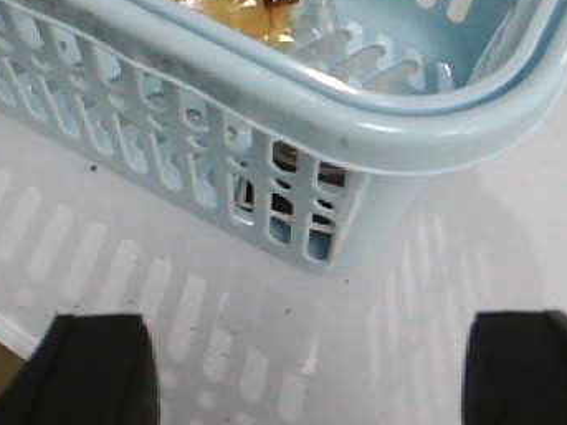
1. Please identify which of the point at (47, 214) and the point at (169, 30) is nearest the camera.
The point at (169, 30)
2. Please identify which of the point at (470, 404) and the point at (37, 5) is nearest the camera.
The point at (470, 404)
3. Please identify which of the point at (262, 100) and the point at (250, 0) is nearest the camera.
The point at (262, 100)
4. How much distance separates the camera from the point at (187, 159)? Answer in millimetres.
347 mm
5. Based on this photo, what's the distance between the point at (169, 30) and the point at (47, 214)? Answer in millimetres.
201 mm
